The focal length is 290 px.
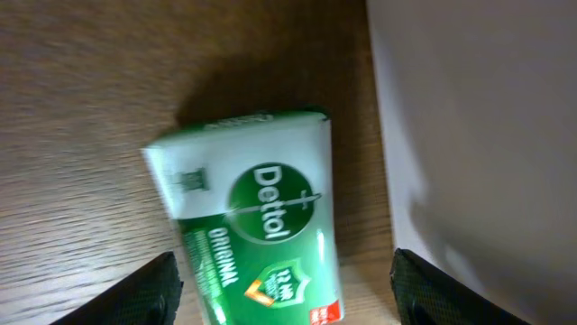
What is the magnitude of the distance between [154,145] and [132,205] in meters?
0.05

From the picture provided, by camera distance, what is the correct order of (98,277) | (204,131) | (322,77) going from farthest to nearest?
(98,277)
(322,77)
(204,131)

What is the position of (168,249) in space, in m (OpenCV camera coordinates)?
(-0.053, 0.037, 0.126)

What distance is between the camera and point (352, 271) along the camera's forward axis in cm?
14.2

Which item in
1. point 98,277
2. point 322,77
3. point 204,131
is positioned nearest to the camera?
point 204,131

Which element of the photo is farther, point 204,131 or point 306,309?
point 306,309

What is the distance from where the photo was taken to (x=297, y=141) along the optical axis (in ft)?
0.29

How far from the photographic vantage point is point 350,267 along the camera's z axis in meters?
0.14

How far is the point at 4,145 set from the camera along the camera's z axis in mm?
103

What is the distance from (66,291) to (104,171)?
6.3 centimetres

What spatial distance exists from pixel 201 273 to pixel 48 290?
0.268 ft

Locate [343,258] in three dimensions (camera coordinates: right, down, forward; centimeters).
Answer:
(2.5, 4.5, 13.8)

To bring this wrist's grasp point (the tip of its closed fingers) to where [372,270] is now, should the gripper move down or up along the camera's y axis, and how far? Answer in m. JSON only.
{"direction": "down", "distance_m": 0.019}

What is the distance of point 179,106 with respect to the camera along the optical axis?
0.344ft

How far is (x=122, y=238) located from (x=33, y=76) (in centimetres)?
6.7

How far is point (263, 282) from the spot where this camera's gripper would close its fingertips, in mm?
13

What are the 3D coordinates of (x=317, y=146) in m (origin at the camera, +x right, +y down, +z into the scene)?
(0.008, -0.005, 0.090)

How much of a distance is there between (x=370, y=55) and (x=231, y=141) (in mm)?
60

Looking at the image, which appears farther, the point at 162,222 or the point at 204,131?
the point at 162,222

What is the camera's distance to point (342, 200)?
4.98 inches

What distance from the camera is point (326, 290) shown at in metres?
0.11

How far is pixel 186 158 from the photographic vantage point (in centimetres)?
8.4

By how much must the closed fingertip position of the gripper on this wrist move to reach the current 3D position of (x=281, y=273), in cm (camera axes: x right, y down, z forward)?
(-0.2, 0.5, 0.7)

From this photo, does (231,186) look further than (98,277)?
No

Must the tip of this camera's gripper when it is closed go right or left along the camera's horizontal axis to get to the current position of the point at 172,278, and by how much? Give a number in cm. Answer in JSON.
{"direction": "left", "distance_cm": 3.6}

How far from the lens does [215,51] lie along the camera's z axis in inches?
3.92
